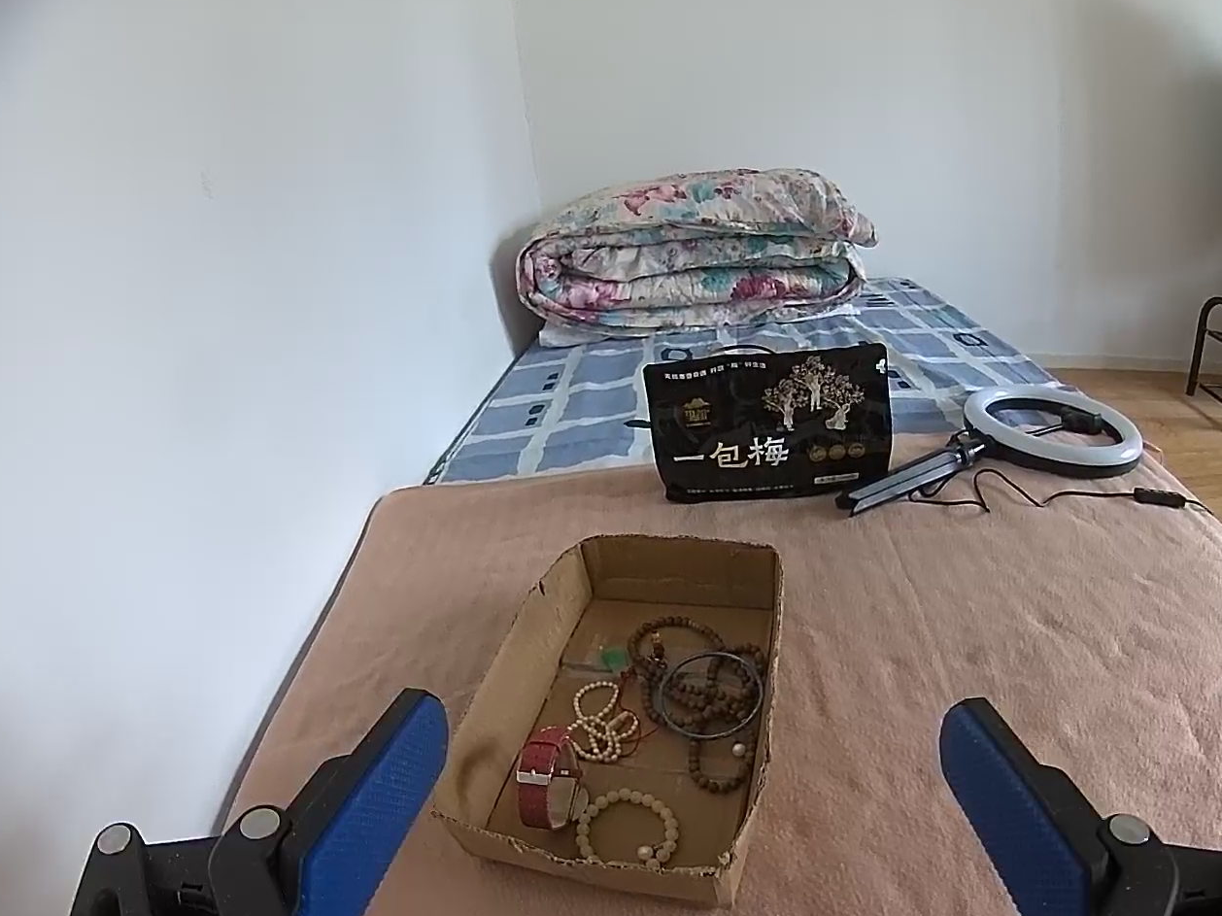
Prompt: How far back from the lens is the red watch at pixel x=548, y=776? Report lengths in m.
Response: Close to 0.293 m.

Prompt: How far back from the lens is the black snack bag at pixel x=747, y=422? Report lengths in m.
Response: Close to 0.573 m.

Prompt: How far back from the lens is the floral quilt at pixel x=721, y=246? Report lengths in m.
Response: Close to 1.115 m.

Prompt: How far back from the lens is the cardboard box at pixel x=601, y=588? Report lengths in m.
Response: Close to 0.494 m.

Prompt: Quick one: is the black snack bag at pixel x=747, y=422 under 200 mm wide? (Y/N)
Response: Y.

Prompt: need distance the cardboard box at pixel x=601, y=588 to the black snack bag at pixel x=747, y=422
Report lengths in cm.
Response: Close to 21.4 cm.

